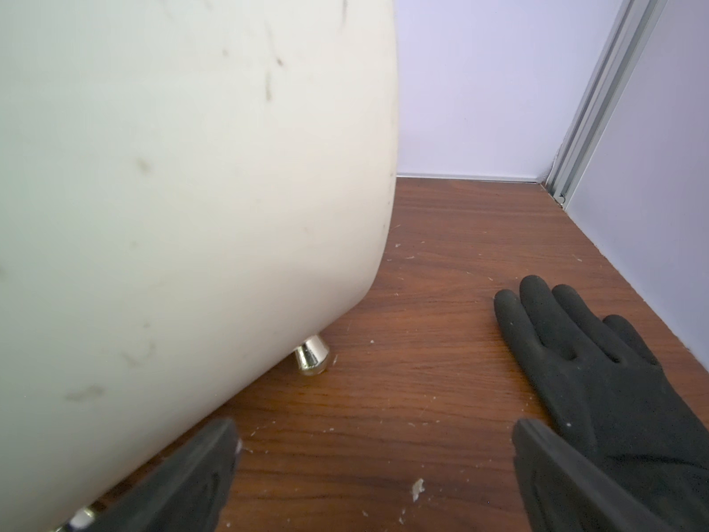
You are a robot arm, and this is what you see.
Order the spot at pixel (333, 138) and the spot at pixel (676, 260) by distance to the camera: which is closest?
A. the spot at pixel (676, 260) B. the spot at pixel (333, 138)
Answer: B
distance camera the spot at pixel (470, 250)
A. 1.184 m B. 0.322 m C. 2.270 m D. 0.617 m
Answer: B
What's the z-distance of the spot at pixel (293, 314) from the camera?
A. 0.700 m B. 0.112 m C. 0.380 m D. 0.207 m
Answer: B
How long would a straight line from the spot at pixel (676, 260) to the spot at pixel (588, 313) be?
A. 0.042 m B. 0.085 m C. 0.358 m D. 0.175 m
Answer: D
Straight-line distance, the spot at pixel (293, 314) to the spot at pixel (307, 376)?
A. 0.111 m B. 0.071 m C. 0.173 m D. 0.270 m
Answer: A
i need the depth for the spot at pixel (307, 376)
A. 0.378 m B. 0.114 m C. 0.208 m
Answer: C
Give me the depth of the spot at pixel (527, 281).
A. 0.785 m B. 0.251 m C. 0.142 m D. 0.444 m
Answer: B
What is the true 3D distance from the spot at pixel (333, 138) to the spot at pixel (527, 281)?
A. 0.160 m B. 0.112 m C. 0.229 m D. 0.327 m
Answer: C
